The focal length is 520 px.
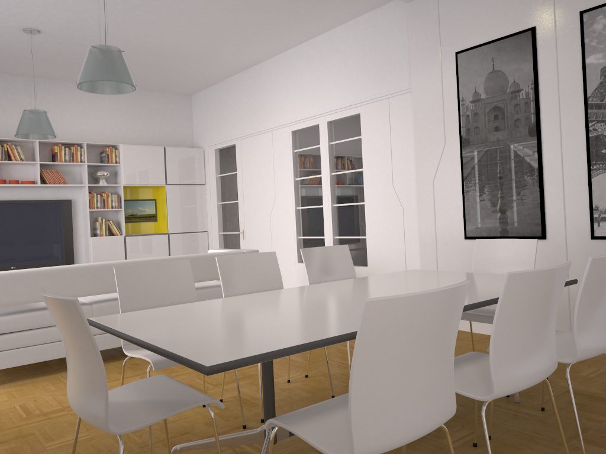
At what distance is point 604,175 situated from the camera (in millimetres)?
3974

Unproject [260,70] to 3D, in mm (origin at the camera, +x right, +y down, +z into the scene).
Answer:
(-643, -2180, 7858)

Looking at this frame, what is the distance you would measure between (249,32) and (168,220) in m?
3.67

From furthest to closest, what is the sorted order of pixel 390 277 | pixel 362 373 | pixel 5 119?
pixel 5 119, pixel 390 277, pixel 362 373

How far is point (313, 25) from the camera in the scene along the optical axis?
21.0ft

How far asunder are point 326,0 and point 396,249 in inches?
111

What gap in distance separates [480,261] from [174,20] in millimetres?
4398

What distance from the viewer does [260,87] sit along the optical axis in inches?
309

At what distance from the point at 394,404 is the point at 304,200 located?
18.8ft

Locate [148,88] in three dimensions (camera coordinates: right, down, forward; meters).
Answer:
(-2.65, -2.18, 8.97)

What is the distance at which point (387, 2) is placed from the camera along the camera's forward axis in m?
5.82

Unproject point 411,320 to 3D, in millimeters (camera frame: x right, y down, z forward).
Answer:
(310, 299, 1498)

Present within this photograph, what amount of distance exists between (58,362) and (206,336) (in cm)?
325

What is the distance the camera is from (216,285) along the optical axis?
5267 mm

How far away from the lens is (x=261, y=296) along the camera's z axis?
295 cm

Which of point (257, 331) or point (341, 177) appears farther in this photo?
point (341, 177)

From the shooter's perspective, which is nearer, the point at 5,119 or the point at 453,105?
the point at 453,105

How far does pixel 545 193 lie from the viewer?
4355 mm

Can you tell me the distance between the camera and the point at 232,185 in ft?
31.1

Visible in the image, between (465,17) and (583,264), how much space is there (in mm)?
2462

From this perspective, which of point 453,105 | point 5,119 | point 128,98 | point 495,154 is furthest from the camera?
point 128,98

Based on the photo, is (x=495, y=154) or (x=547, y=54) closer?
(x=547, y=54)

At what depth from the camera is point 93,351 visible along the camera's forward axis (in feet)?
5.73
